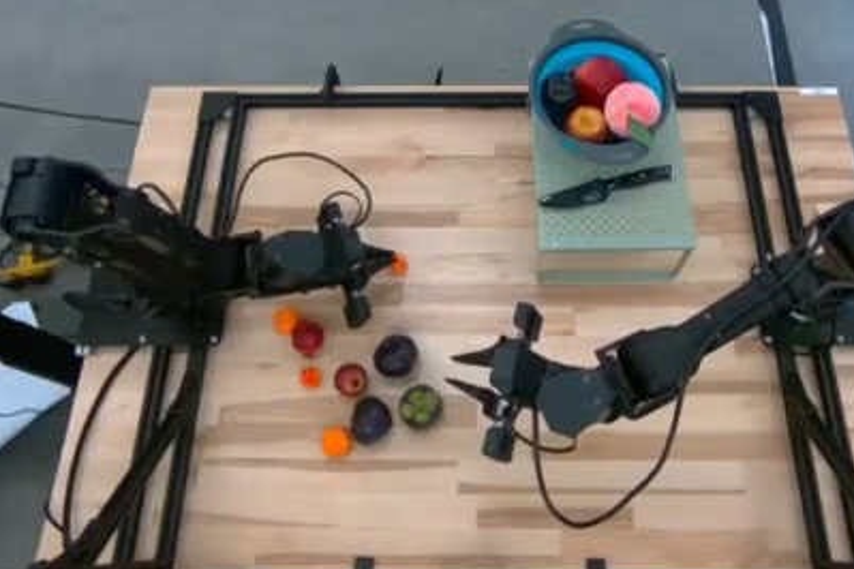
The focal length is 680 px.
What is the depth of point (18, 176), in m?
0.678
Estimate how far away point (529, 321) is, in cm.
80.9
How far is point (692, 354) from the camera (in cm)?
70.4
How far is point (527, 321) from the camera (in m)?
0.808
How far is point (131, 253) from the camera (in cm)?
82.0
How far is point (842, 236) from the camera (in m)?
0.670
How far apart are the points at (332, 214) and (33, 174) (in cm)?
38.8
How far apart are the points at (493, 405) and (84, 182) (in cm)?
51.3
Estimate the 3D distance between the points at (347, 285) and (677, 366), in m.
0.472
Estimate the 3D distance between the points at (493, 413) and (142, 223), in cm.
43.9
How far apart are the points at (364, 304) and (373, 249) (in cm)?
9.9
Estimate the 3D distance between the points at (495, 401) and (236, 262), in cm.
37.7
